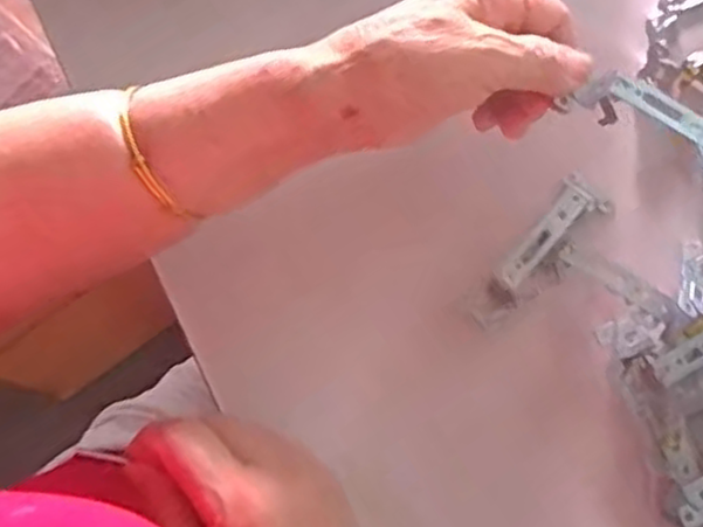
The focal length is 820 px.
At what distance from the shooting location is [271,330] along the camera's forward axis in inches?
18.41

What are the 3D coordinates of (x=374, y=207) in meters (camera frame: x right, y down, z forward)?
(0.014, -0.032, 0.466)

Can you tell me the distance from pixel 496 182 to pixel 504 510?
0.590 ft

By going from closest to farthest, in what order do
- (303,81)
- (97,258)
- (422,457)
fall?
(303,81), (97,258), (422,457)

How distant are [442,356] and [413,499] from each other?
0.079 meters

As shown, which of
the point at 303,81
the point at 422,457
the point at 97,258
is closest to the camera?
the point at 303,81

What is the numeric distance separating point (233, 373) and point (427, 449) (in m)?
0.114

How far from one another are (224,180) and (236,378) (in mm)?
124

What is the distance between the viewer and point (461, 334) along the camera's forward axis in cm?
45.6

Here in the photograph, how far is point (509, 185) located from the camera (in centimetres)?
45.7

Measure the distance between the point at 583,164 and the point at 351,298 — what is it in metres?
0.151

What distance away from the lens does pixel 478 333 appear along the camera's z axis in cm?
45.3

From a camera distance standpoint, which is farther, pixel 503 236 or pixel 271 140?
pixel 503 236

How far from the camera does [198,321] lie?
464 mm

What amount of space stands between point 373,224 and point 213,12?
0.199 metres

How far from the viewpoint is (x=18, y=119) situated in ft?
1.269

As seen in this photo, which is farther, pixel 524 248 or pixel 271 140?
pixel 524 248

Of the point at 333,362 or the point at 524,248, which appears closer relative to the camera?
the point at 524,248

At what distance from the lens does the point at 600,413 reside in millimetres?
424

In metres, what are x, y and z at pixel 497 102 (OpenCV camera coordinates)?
(0.074, -0.082, 0.413)

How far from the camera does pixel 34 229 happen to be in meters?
0.385

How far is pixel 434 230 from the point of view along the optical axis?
1.525ft

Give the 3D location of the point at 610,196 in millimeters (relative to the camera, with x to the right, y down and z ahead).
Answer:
(144, -38, 445)
